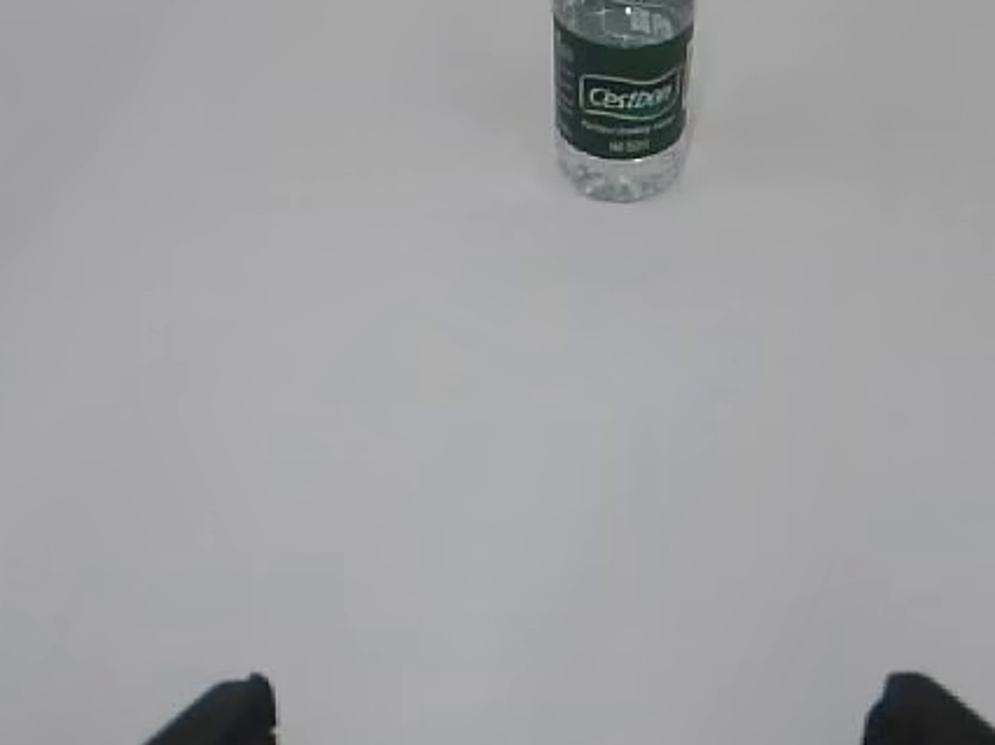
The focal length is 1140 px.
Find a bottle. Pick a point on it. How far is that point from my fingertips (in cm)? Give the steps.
Where the fingertips would meet: at (561, 714), depth ~ 12.1 cm
Bottle: at (622, 12), depth ~ 44.1 cm
Ahead = object depth - fingertip depth = 44.1 - 12.1 = 32.0 cm
Right of the fingertips ~ 2.0 cm
Down from the fingertips ~ -20.2 cm
Distance = sqrt(ahead**2 + right**2 + down**2) = sqrt(32.0**2 + 2.0**2 + (-20.2)**2) = 37.9 cm
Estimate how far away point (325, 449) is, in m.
0.43
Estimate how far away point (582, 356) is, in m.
0.46
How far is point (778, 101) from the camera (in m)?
0.56
